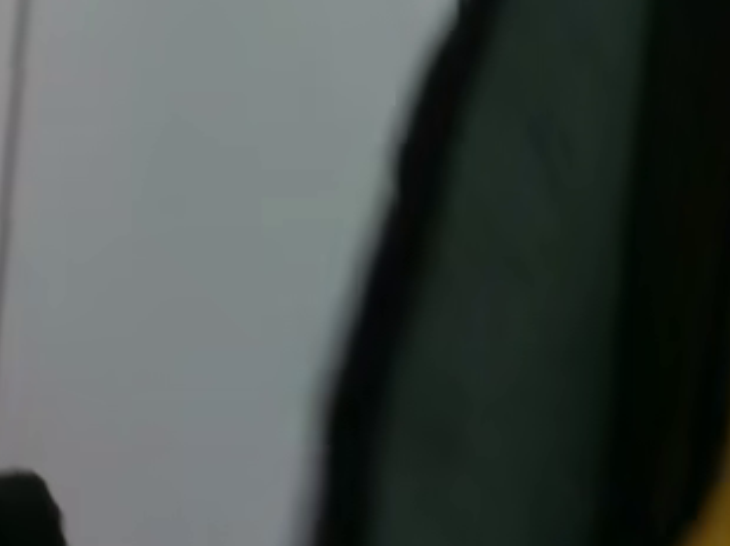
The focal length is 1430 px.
Question: So how much further back is point [243, 493] than point [38, 380], then, in inches? No need to be exact.
Answer: 4in

Question: If I'm looking through this camera, how far away is point [283, 288], in inches? No need to be exact.
Answer: 31in

Question: Tell me the distance between point [215, 205] and point [283, 288]. Give it in inches. No need to be exact.
Answer: 3in

Question: What's the 3D distance point [300, 314] to point [234, 194], in inches? No need to be exact.
Answer: 3in

Question: How far is point [147, 330] away from point [38, 380], in inches? No need to be exact.
Answer: 3in

Question: Is point [234, 194] less than 10in away from where the picture was taken?
Answer: Nope

Question: I need to know if point [147, 330] is closer than 10in to the camera.
Answer: Nope

